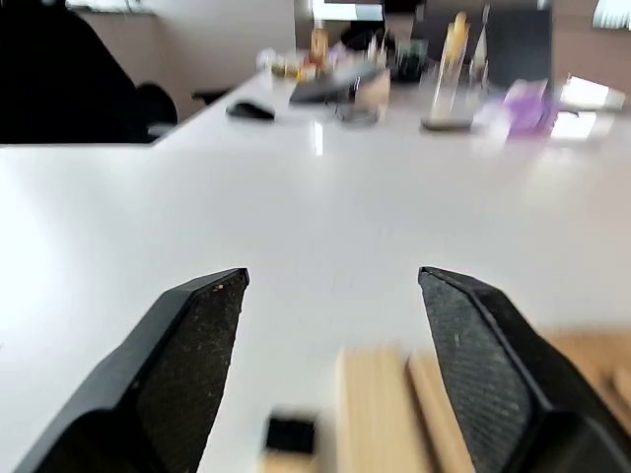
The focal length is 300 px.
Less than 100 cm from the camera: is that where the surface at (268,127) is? yes
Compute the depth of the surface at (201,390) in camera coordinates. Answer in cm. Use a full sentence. Along the camera's viewing axis, the surface at (201,390) is 7.0 cm out.
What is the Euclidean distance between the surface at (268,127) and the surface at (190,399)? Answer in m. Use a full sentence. distance from the surface at (268,127) to the surface at (190,399) is roughly 0.590 m
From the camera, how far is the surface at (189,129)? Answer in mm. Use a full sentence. In this image, the depth of the surface at (189,129) is roughly 560 mm.
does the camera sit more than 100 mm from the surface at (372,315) yes
